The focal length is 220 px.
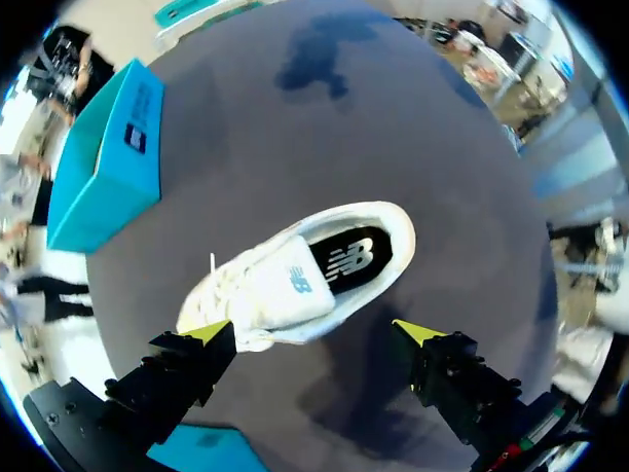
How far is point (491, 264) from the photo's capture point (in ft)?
0.783

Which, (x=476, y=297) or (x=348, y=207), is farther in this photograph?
(x=476, y=297)

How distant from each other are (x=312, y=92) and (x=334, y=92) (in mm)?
36

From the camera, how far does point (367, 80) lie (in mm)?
301

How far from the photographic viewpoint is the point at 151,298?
27.6 cm

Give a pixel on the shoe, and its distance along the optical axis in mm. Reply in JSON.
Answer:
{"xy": [296, 281], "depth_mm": 159}

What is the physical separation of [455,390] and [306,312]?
0.417ft

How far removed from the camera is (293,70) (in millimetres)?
319

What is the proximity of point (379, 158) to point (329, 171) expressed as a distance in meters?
0.073

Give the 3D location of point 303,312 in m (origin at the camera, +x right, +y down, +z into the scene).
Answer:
(-0.008, 0.058, 0.158)

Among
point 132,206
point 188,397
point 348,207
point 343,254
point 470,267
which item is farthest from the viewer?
point 132,206

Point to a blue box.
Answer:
(100, 185)

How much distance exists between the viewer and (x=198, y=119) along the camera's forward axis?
320mm

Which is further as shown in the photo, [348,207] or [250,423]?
[250,423]

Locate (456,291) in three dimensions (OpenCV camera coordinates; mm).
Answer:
(191, 73, 240)

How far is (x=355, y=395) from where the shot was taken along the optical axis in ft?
0.757

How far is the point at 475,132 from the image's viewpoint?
271mm

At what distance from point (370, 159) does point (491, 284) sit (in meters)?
0.256

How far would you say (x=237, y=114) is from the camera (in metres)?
0.311
